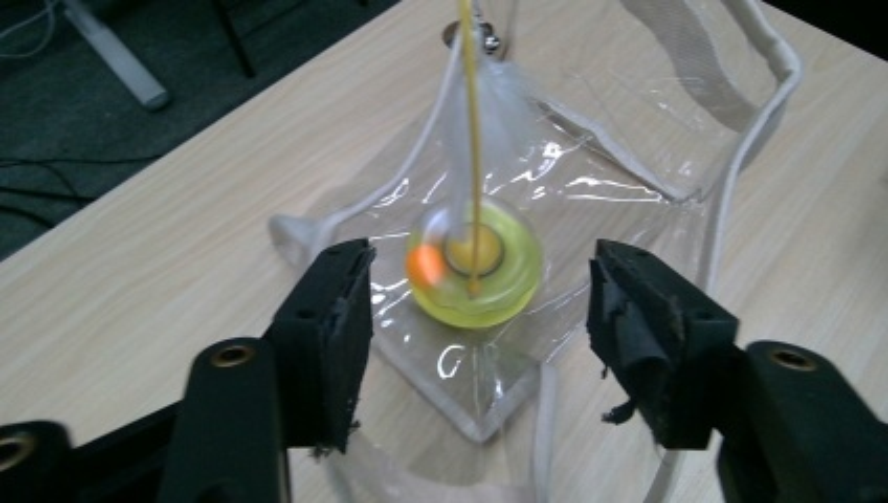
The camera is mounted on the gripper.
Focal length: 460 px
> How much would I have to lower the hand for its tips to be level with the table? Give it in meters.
0.203 meters
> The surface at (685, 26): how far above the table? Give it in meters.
0.163 meters
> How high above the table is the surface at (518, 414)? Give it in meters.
0.000 meters
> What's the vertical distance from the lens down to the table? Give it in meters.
0.309 meters
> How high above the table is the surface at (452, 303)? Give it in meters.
0.045 meters
